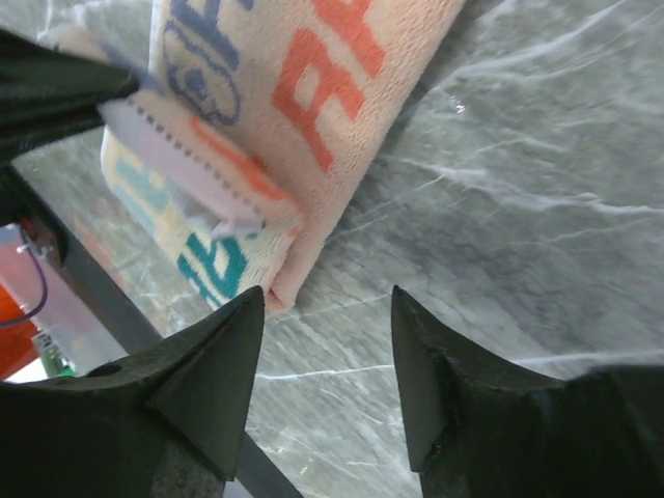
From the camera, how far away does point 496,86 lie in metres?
0.121

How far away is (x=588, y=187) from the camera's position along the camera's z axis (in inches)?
4.65

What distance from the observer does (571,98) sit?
0.363 feet

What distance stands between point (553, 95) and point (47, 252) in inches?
21.74

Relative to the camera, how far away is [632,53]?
9.9cm

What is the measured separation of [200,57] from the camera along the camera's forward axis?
18.0cm

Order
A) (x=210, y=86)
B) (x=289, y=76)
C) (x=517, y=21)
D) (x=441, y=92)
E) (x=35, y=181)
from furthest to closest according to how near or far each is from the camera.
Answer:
(x=35, y=181) > (x=210, y=86) > (x=289, y=76) > (x=441, y=92) > (x=517, y=21)

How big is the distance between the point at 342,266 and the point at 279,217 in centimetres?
6.2

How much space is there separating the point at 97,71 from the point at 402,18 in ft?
0.352

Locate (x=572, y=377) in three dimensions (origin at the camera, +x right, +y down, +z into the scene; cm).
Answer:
(8.6, 4.8, 15.0)

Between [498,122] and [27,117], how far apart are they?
0.144 meters

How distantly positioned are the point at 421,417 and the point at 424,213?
8.5cm

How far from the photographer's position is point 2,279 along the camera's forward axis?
2.772 feet

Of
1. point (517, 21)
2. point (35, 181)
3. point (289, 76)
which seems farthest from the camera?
point (35, 181)

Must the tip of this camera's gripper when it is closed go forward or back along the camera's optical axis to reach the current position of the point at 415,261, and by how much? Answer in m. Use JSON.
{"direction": "forward", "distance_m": 0.020}

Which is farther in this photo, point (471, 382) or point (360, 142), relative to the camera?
point (360, 142)

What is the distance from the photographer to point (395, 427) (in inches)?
9.21

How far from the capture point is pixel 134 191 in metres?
0.223

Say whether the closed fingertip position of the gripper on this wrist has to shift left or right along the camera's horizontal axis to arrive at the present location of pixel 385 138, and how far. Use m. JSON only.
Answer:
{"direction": "right", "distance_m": 0.022}

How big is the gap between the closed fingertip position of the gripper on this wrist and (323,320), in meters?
0.081

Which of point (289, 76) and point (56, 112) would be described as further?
point (289, 76)

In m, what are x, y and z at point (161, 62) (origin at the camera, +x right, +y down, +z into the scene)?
(-0.086, -0.088, 0.194)

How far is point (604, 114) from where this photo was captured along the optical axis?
0.108m

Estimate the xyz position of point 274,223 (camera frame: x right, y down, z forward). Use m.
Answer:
(-0.023, -0.008, 0.141)

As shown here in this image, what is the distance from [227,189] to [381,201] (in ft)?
0.205

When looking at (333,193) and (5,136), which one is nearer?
(5,136)

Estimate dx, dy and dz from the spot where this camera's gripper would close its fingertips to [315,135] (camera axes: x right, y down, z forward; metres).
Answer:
(-0.004, -0.061, 0.007)
